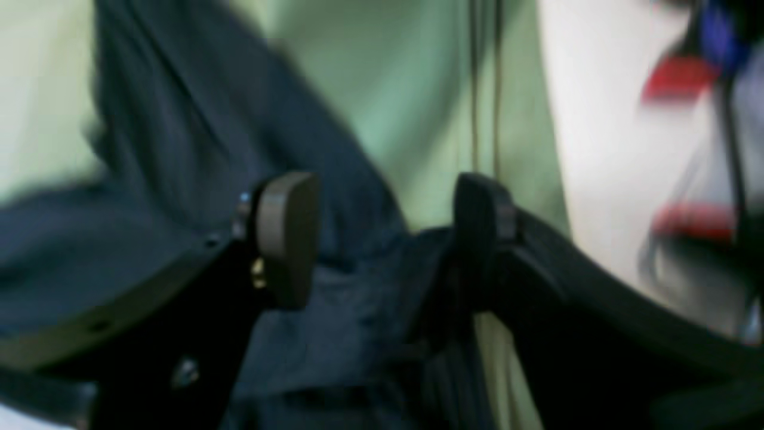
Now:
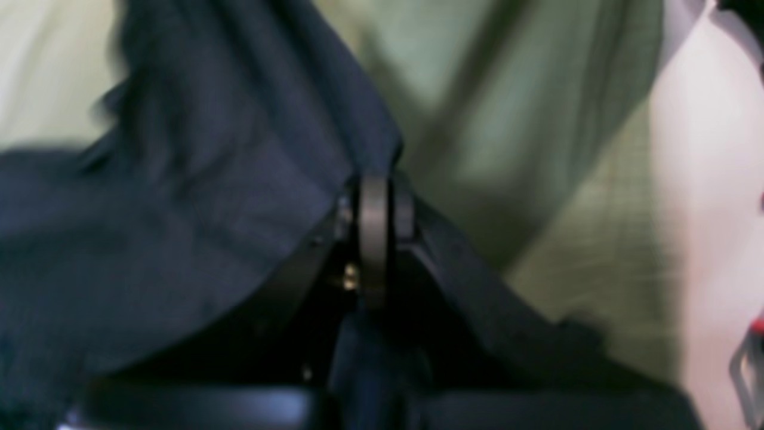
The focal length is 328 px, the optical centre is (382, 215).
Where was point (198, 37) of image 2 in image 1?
[158, 94]
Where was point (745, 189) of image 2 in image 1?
[617, 114]
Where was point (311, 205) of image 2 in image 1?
[245, 193]
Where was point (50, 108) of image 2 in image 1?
[62, 168]
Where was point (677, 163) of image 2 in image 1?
[548, 106]
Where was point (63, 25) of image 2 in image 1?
[69, 109]
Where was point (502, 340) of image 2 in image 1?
on the gripper
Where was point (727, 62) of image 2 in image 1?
[573, 19]
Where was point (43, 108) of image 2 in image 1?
[57, 169]
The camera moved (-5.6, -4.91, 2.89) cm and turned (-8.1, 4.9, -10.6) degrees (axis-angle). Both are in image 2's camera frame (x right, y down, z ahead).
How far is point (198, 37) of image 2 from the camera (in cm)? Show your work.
Same point in image 1: (158, 94)
Lens distortion: small
With the camera's turn undone = (158, 94) rotated by (8.1, -4.9, 10.6) degrees = (129, -21)
Parallax in x = 129 - 198 = -69 px
Pixels from centre = 129 - 382 = -253 px
Depth = (focal length * move right - pixels from centre * move ahead) / parallax = (328 * (-5.6) - (-253) * 2.89) / (-69) = (-1836.8 - (-731.17)) / (-69) = -1105.63 / (-69) = 16.0 cm
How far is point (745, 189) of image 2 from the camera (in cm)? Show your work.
Same point in image 1: (617, 114)
Lens distortion: small
With the camera's turn undone = (617, 114) rotated by (8.1, -4.9, 10.6) degrees = (604, 111)
Parallax in x = 604 - 745 = -141 px
Pixels from centre = 604 - 382 = 222 px
Depth = (focal length * move right - pixels from centre * move ahead) / parallax = (328 * (-5.6) - 222 * 2.89) / (-141) = (-1836.8 - 641.58) / (-141) = -2478.38 / (-141) = 17.6 cm
